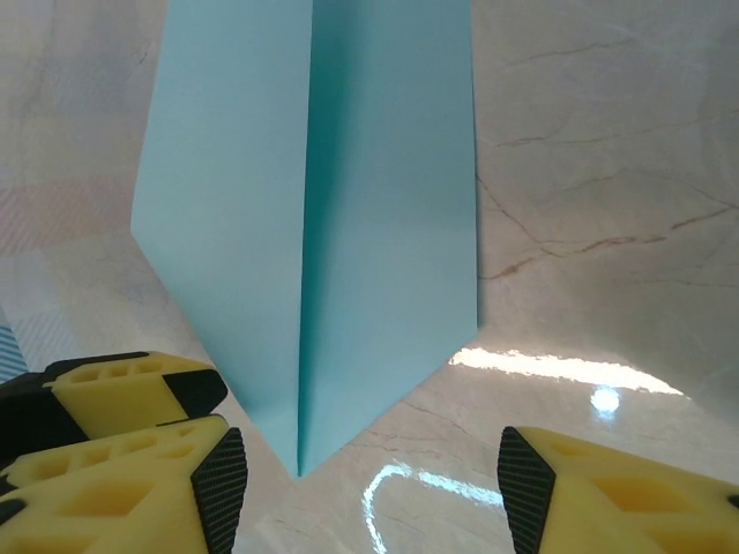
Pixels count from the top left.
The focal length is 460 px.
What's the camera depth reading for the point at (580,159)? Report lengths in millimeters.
97 millimeters

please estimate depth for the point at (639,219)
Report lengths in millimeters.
94 millimeters

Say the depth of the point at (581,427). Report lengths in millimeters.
117 millimeters

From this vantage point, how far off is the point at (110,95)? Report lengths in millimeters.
217 millimeters

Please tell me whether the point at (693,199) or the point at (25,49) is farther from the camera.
The point at (25,49)

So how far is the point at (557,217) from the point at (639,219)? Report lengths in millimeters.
17 millimeters

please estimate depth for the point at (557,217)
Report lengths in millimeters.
104 millimeters

